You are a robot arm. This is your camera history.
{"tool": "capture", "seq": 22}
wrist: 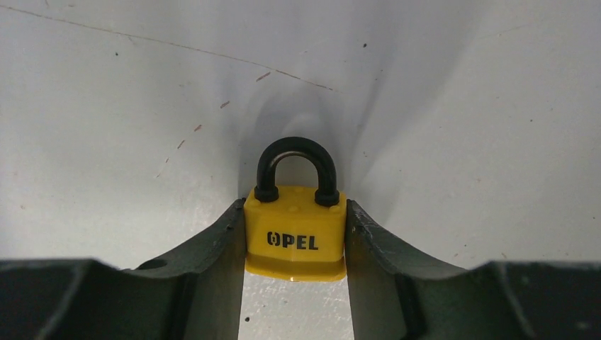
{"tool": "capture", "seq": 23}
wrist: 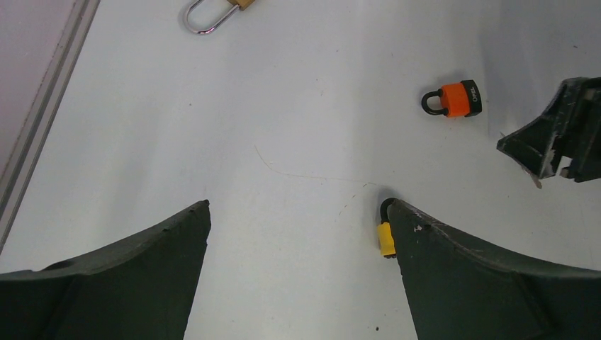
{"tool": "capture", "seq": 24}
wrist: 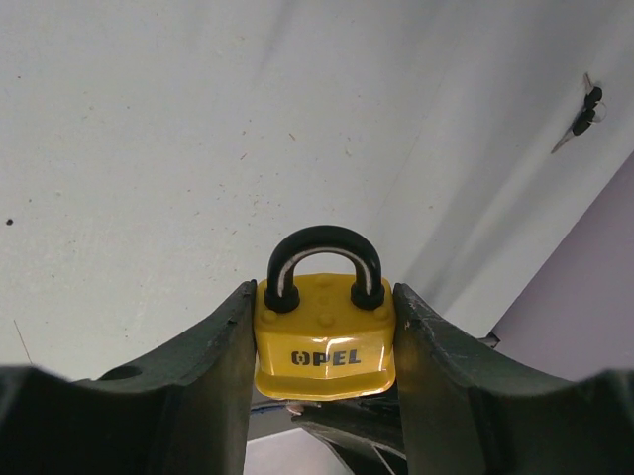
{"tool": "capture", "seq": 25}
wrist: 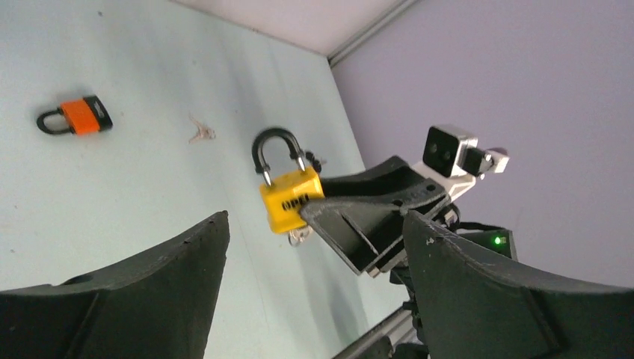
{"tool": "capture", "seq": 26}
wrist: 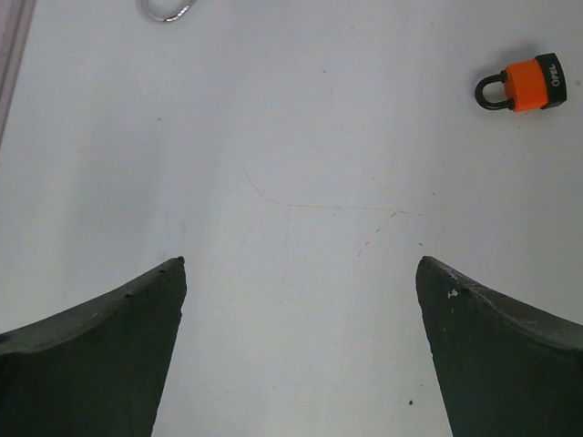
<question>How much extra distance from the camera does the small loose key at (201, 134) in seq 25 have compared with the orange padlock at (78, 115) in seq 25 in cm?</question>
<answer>14.4</answer>
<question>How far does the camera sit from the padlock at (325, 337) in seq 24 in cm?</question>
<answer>12.9</answer>
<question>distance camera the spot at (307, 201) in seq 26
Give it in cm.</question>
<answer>35.0</answer>
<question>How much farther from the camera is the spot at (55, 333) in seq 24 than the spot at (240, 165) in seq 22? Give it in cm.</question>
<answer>16.4</answer>
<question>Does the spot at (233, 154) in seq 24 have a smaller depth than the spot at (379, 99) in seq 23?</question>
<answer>Yes</answer>
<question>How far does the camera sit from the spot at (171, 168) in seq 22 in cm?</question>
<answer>13.5</answer>
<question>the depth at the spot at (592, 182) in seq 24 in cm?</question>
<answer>59.1</answer>
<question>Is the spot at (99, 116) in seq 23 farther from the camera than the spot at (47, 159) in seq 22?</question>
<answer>Yes</answer>
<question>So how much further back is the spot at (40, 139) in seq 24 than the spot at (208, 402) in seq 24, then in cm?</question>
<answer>14.9</answer>
